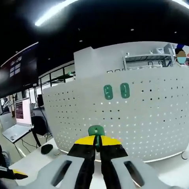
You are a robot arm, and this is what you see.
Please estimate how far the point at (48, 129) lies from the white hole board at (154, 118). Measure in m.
2.6
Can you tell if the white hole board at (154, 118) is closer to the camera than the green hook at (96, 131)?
nope
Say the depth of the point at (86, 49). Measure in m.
2.7
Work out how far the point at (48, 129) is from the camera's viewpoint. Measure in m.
2.0
